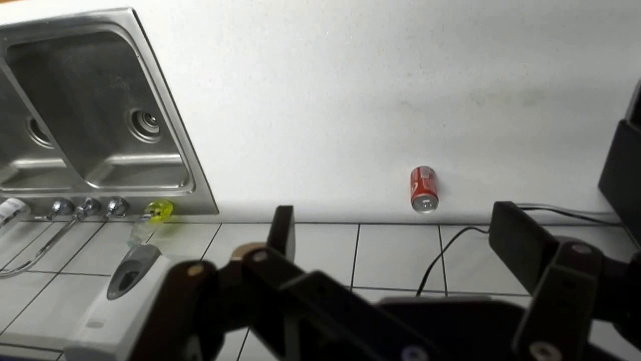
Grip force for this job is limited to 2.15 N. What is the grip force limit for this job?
2.15 N
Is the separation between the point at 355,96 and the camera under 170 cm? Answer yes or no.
yes
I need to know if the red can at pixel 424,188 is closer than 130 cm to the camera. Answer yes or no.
yes
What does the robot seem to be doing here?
Probably reaching for a drink can
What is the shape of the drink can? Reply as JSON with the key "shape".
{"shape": "cylinder"}
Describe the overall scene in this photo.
A robot gripper is held over a white counter with a stainless steel double sink on the left. A red drink can stands on the counter towards the right, near a wall of white tiles. A dispenser is mounted on the tiles near the sink, and a dark cable runs along the right side.
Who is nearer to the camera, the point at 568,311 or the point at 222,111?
the point at 568,311
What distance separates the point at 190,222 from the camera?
roughly 105.8 cm
